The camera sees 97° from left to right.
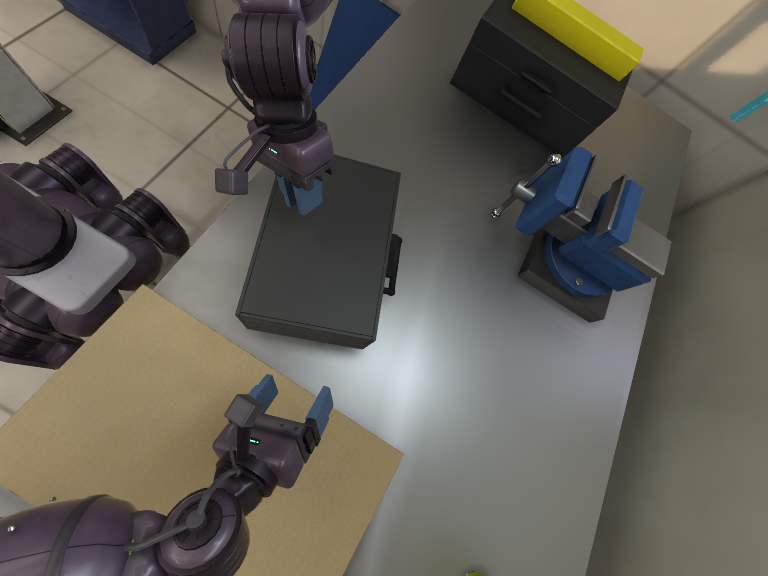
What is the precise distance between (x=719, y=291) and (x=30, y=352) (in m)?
1.847

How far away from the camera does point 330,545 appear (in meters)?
0.504

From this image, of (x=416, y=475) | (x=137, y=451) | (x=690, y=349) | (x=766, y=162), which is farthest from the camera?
(x=766, y=162)

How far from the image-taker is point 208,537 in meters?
0.295

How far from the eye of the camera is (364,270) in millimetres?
527

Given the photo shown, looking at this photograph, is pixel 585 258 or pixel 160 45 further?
pixel 160 45

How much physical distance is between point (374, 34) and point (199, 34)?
1056mm

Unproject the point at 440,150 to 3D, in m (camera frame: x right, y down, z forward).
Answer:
(0.128, -0.312, 0.770)

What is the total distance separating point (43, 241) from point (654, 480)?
1557 mm

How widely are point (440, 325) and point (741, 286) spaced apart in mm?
949

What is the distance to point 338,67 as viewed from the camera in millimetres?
1488

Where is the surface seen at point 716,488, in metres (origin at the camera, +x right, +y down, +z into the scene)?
(0.735, 0.443, 0.750)

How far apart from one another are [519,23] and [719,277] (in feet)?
3.132

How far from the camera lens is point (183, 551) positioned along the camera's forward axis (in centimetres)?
28.9

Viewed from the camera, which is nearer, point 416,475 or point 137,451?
point 137,451

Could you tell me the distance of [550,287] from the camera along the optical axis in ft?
2.267

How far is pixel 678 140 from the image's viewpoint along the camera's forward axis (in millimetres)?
983

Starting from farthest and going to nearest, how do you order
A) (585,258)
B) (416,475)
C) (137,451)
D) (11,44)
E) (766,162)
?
(11,44)
(766,162)
(585,258)
(416,475)
(137,451)

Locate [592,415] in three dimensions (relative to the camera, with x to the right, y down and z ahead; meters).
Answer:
(0.410, 0.251, 0.668)

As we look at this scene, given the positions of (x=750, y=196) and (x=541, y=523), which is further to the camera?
(x=750, y=196)

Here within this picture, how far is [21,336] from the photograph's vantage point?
2.532ft

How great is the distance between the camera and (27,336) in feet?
2.565

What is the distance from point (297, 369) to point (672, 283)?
130.4 centimetres
